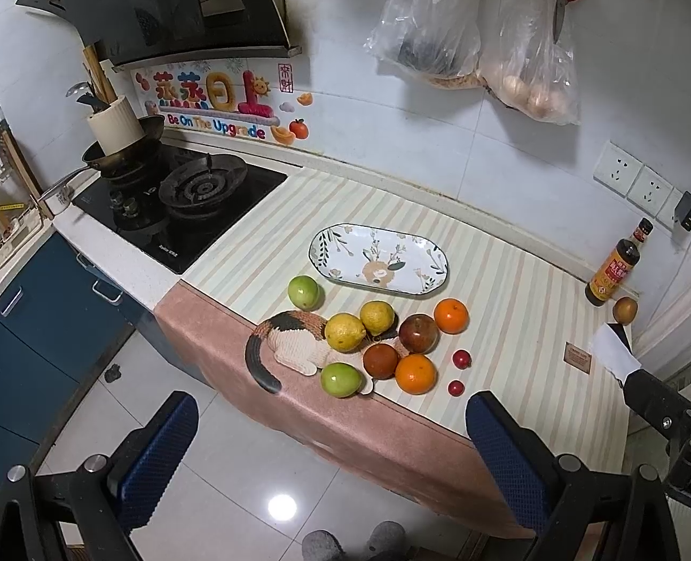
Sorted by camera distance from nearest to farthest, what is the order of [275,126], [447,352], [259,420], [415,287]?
[447,352] < [415,287] < [259,420] < [275,126]

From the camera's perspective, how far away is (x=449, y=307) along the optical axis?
0.541 meters

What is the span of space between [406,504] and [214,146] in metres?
1.427

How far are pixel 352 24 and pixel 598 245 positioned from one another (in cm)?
70.5

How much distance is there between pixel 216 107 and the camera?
2.812 feet

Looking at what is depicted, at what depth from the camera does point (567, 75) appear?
334mm

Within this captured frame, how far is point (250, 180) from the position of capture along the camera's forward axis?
0.828m

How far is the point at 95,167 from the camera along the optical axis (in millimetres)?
737

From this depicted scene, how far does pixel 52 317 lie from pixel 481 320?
1410mm

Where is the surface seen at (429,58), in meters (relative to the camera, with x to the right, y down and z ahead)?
(0.137, -0.356, 0.427)

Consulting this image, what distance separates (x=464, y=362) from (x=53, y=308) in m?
1.350

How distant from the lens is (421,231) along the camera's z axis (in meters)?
0.719

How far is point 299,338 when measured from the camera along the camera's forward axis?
548mm

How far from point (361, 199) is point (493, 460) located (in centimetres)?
74.0

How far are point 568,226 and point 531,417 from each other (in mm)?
419

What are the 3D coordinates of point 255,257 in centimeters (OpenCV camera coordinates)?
(-18.6, -5.0, 66.1)

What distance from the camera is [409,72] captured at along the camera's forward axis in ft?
1.691

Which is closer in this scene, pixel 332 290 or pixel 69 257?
pixel 332 290

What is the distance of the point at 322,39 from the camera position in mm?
570

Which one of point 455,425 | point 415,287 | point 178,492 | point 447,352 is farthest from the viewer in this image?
point 178,492

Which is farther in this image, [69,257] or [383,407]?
[69,257]

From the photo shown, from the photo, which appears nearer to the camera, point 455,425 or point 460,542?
point 455,425

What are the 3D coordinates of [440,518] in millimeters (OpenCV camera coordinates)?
(364, 862, 935)
